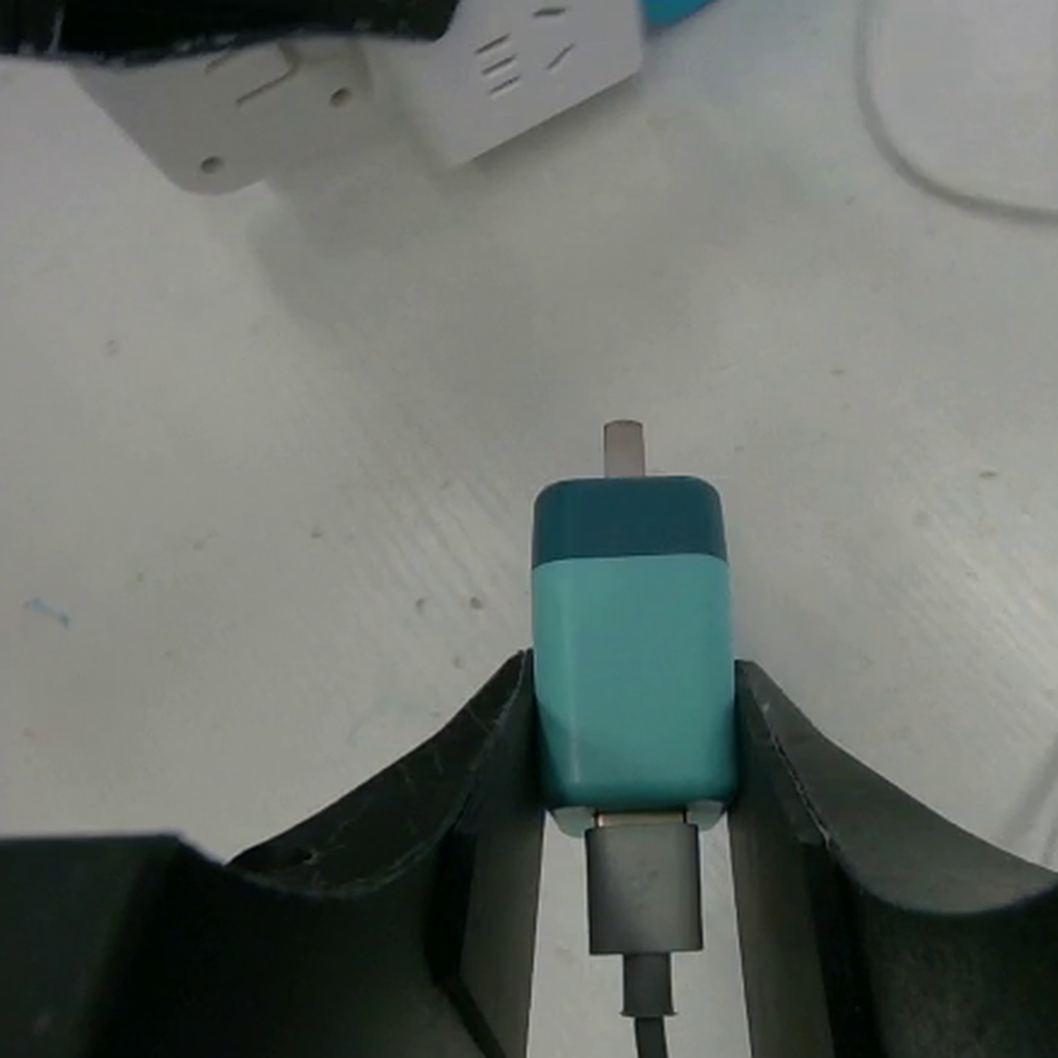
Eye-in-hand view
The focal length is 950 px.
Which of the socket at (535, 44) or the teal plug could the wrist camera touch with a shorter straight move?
the teal plug
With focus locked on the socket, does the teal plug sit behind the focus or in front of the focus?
in front of the focus
